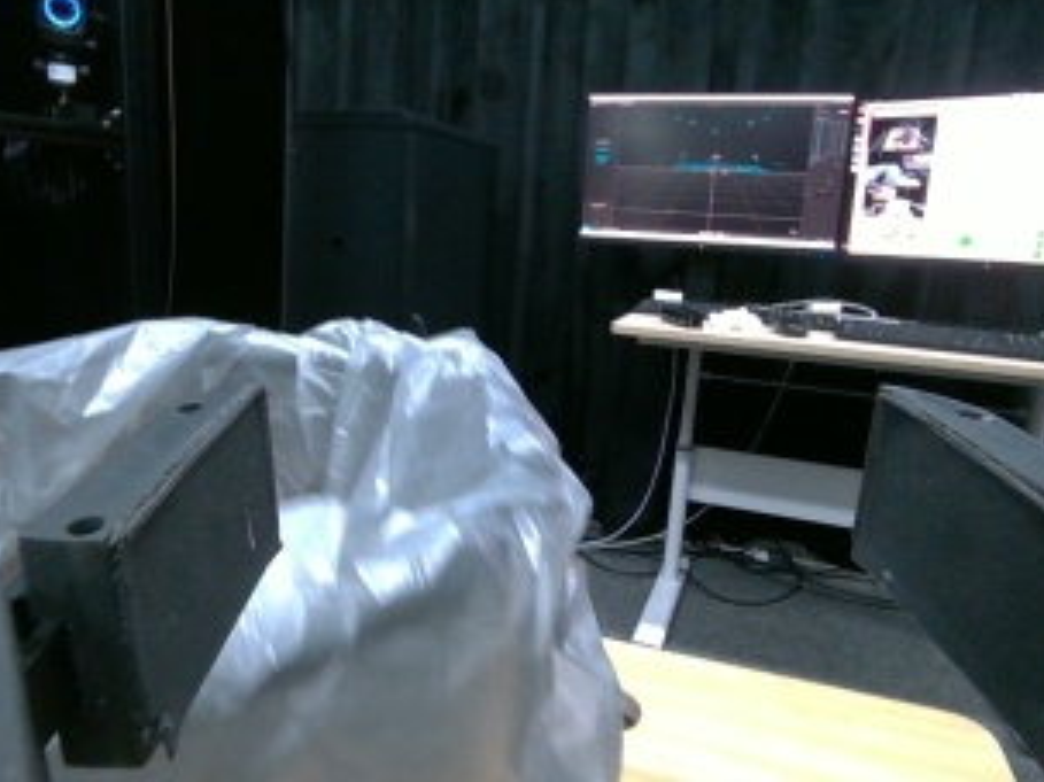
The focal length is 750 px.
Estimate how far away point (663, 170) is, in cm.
178.9
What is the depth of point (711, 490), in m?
1.854
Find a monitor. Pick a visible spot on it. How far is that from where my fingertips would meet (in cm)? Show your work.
Where the fingertips would meet: at (557, 411), depth ≈ 11.2 cm
Monitor: at (1025, 177), depth ≈ 147.6 cm
Ahead = object depth - fingertip depth = 147.6 - 11.2 = 136.4 cm
Right of the fingertips ≈ 103.7 cm
Down from the fingertips ≈ -38.5 cm
Total distance = √(ahead² + right² + down²) = √(136.4² + 103.7² + (-38.5)²) = 175.6 cm
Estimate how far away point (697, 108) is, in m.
1.739
